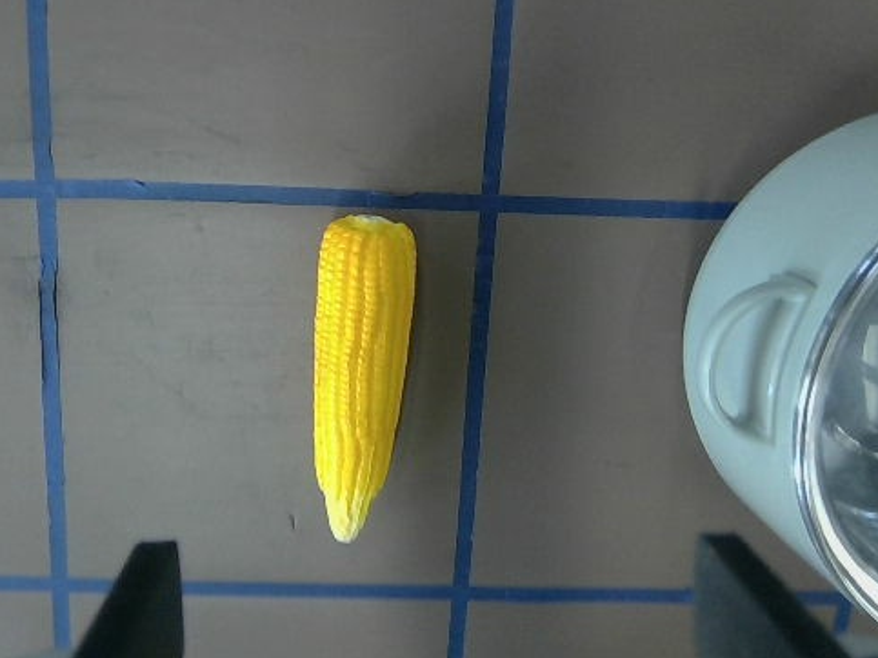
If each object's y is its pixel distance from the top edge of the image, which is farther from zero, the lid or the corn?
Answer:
the lid
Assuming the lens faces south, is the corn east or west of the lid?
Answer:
east
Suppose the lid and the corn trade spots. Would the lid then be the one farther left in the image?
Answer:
yes
